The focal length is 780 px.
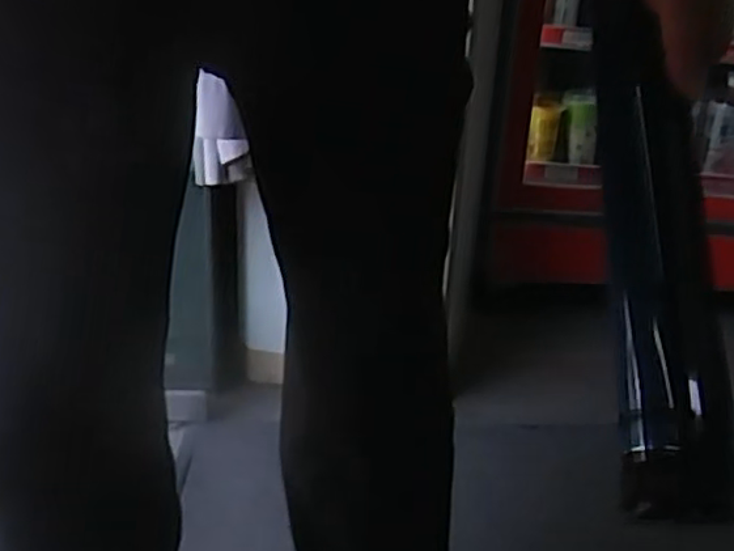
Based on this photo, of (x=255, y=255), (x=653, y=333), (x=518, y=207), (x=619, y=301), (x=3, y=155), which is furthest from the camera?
(x=518, y=207)

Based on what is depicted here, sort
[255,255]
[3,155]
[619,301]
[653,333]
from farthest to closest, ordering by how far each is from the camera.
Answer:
[255,255], [3,155], [619,301], [653,333]

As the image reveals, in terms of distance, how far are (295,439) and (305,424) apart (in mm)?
24

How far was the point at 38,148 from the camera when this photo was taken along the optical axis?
417 mm

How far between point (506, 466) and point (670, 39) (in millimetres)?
947

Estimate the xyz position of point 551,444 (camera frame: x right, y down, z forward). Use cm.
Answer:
(29.1, 26.4, 120.3)

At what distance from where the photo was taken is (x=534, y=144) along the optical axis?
1.53 m

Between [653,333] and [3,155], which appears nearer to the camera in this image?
[653,333]

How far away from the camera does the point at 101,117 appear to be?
41.1 cm

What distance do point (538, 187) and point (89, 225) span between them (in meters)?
1.17

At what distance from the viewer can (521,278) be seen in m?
1.43

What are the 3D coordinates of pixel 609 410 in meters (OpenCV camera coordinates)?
(0.364, 0.202, 1.139)

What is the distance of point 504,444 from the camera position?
1.26 meters

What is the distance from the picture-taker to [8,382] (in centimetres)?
42.7

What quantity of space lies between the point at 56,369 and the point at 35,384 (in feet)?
0.04

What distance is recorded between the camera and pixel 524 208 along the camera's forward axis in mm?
1479

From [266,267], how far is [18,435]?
0.80 metres

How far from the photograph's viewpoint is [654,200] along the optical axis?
0.37 meters

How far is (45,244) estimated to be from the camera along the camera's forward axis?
42.4 centimetres

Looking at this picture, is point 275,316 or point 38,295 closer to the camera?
point 38,295

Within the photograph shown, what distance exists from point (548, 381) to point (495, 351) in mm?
143

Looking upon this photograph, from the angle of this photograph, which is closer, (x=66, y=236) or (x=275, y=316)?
(x=66, y=236)

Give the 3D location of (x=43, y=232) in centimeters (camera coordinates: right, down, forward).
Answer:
(-16.1, -2.3, 42.3)
